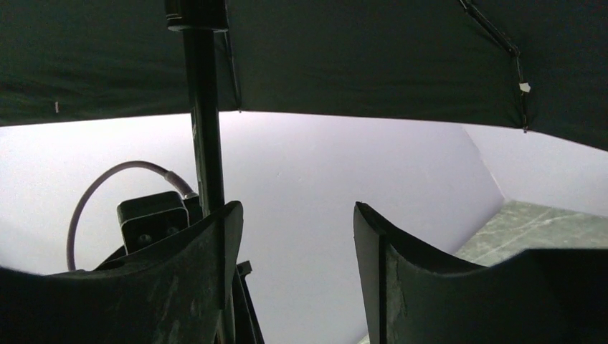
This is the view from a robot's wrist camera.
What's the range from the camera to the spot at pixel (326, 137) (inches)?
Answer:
29.8 inches
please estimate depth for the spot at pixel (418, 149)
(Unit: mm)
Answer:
805 millimetres
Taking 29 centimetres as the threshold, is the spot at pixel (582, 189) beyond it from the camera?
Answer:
yes
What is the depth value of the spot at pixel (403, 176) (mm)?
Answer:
801 millimetres
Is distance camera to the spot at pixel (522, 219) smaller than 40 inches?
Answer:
yes
